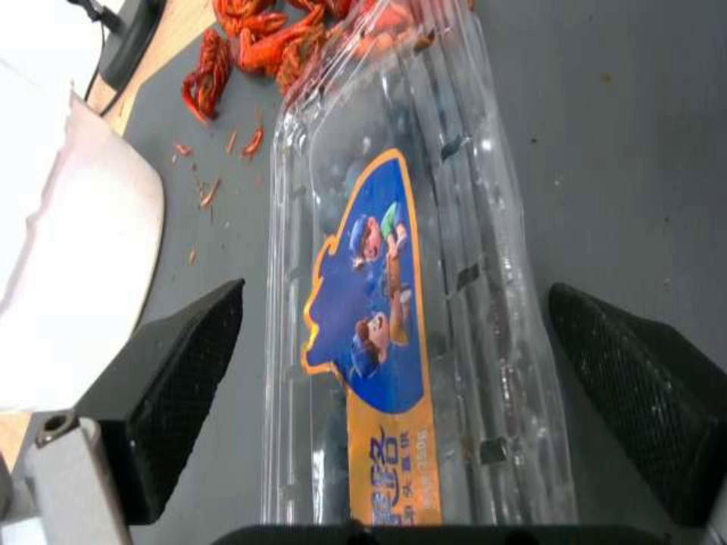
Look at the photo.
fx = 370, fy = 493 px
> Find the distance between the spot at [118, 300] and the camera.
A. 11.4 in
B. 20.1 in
A
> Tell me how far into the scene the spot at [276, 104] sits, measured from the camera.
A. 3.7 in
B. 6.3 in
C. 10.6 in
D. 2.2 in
C
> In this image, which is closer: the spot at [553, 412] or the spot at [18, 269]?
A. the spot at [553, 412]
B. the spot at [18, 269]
A
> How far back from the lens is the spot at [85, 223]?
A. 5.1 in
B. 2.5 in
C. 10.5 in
C
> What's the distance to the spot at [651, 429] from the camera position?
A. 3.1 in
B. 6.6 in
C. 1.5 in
A
